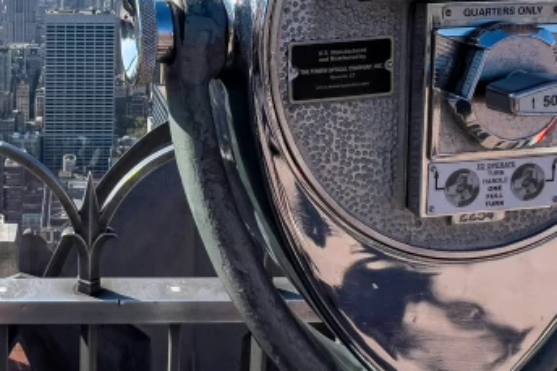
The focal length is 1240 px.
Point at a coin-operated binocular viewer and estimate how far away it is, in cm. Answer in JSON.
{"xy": [420, 125], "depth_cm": 92.7}
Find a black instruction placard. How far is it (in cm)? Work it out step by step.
Position in the image: (340, 68)
Edges: (292, 75), (391, 63)
Size in the image = sqrt((391 - 292)^2 + (75 - 63)^2) = 100 px
True size ≈ 7.3 cm
Depth = focal length * true size / size in the image = 1240 * 7.3 / 100 = 90.5 cm
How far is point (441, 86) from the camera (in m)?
0.912
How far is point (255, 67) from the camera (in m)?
0.919
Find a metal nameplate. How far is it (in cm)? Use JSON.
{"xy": [494, 185], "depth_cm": 94.6}
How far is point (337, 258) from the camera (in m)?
0.948
